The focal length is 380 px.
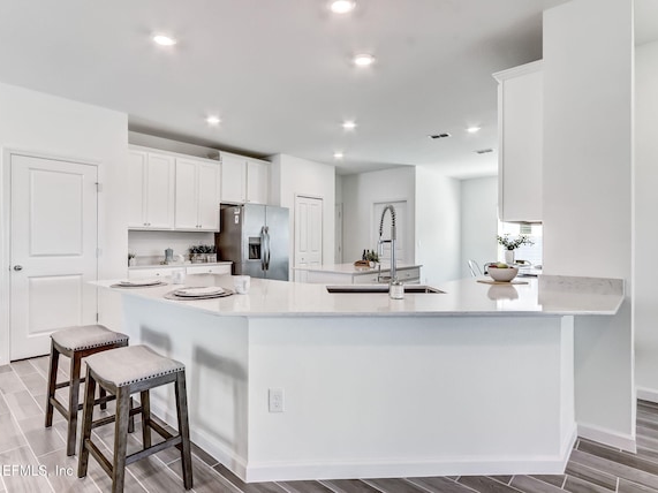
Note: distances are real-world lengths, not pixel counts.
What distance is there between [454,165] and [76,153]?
5.98 meters

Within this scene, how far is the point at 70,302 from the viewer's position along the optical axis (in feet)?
12.2

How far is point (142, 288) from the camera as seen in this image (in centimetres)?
234

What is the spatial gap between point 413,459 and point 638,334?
2134mm

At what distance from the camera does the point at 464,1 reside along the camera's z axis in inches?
89.2

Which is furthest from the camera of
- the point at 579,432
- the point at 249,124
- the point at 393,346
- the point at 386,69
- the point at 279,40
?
the point at 249,124

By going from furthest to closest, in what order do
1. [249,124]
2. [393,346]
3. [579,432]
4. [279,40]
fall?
[249,124]
[279,40]
[579,432]
[393,346]

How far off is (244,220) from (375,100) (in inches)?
95.5

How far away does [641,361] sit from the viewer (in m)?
2.82

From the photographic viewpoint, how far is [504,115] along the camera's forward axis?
2.53 m

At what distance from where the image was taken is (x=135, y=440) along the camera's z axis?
2.12 metres

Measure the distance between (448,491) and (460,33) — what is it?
2.74m

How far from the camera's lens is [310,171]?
6.73 metres

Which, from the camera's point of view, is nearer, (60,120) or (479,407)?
(479,407)

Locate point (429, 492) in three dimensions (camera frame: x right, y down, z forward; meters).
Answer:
(0.45, 1.10, 1.71)

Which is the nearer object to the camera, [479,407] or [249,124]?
[479,407]

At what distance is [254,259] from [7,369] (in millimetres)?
2960

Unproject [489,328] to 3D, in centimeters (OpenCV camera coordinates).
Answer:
(77, 40, 185)

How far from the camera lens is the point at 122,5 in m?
2.22

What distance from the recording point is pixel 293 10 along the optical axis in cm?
231

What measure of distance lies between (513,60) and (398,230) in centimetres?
464

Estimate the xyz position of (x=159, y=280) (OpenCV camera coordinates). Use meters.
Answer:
(-1.22, 0.24, 2.66)

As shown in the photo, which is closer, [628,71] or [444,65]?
[628,71]
